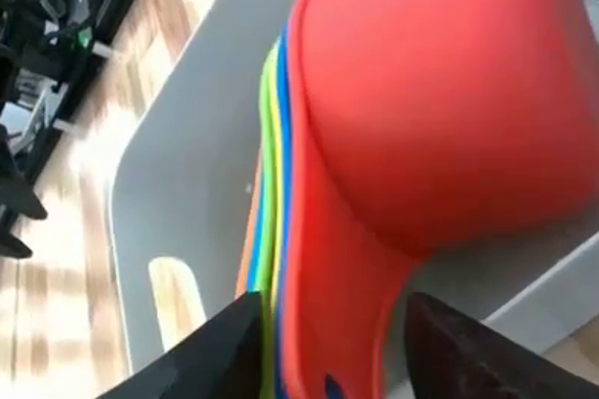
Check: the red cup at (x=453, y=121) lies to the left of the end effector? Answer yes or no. no
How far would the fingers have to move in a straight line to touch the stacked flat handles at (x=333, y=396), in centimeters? ~1.9 cm
